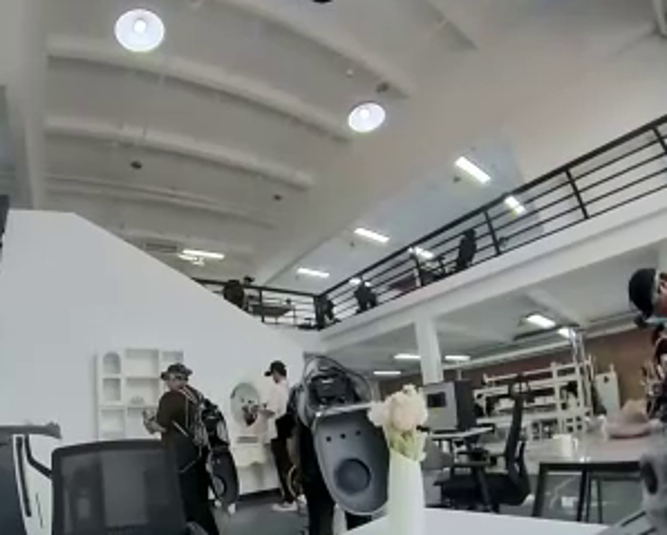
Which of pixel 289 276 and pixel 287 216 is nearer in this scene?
pixel 287 216

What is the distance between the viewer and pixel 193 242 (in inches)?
359.60

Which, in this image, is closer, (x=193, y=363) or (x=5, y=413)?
(x=5, y=413)

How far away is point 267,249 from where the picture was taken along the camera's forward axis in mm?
10153

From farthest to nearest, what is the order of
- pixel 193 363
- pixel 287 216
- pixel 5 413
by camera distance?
pixel 287 216 → pixel 193 363 → pixel 5 413

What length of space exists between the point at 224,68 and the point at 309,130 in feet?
7.242

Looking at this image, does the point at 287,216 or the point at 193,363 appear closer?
the point at 193,363

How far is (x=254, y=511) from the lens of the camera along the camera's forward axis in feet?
10.418

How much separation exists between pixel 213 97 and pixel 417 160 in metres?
3.925

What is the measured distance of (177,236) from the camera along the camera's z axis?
8898mm

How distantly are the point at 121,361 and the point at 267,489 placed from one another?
2515mm

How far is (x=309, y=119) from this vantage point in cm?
668.0

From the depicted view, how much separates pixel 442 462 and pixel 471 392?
101.6cm

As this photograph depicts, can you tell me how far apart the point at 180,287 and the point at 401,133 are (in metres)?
5.364

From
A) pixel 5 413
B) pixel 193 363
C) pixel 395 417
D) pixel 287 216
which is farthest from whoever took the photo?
pixel 287 216

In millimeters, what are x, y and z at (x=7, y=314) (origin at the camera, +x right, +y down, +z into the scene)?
(-3431, 266, 2571)

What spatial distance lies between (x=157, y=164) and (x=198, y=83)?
2003 millimetres

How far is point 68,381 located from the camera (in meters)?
2.667

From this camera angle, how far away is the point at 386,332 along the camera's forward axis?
6471 mm

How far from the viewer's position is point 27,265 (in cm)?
293.3

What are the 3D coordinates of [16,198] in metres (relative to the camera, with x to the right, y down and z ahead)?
(-5.358, -1.688, 4.528)

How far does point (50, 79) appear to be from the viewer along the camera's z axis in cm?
429.3

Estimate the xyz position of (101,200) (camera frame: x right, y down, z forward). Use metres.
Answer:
(-5.147, -1.882, 6.869)
